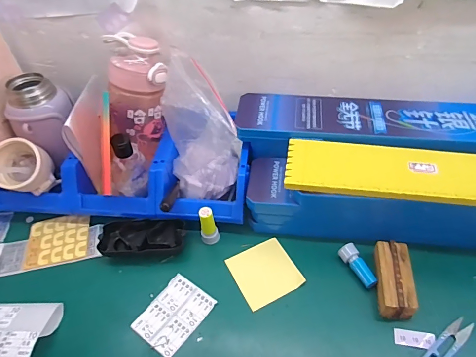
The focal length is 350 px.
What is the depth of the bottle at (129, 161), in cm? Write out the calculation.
Edge pixels: (125, 133), (127, 196)
Real span: about 8.6 cm
Span in pixels = sqrt((127 - 125)^2 + (196 - 133)^2) = 63 px
Depth = focal length * real span / span in pixels = 350 * 8.6 / 63 = 47.8 cm
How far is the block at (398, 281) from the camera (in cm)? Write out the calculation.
Edge pixels: (393, 241), (399, 320)
Real span: about 10.0 cm
Span in pixels = sqrt((399 - 393)^2 + (320 - 241)^2) = 79 px
Depth = focal length * real span / span in pixels = 350 * 10.0 / 79 = 44.3 cm
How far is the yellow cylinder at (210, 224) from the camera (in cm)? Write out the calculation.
Edge pixels: (204, 206), (212, 245)
Real span: about 5.3 cm
Span in pixels = sqrt((212 - 204)^2 + (245 - 206)^2) = 40 px
Depth = focal length * real span / span in pixels = 350 * 5.3 / 40 = 46.4 cm
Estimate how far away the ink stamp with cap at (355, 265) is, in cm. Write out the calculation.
Edge pixels: (342, 246), (375, 285)
Real span: about 6.7 cm
Span in pixels = sqrt((375 - 342)^2 + (285 - 246)^2) = 51 px
Depth = focal length * real span / span in pixels = 350 * 6.7 / 51 = 46.0 cm
